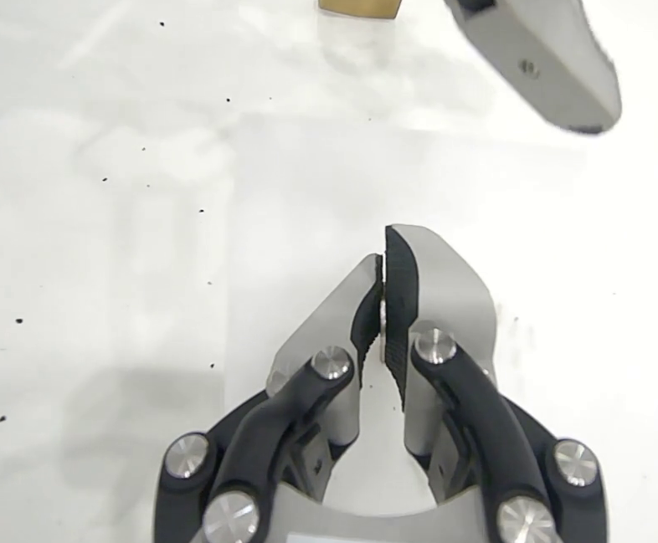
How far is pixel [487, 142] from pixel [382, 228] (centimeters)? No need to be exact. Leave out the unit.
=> 8
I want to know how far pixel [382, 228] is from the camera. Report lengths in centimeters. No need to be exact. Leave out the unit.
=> 18
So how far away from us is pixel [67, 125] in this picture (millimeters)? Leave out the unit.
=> 177
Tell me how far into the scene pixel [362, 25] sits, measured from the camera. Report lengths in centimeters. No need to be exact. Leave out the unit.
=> 21
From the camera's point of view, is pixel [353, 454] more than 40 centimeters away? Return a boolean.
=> false
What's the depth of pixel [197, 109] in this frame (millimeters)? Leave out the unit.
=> 187
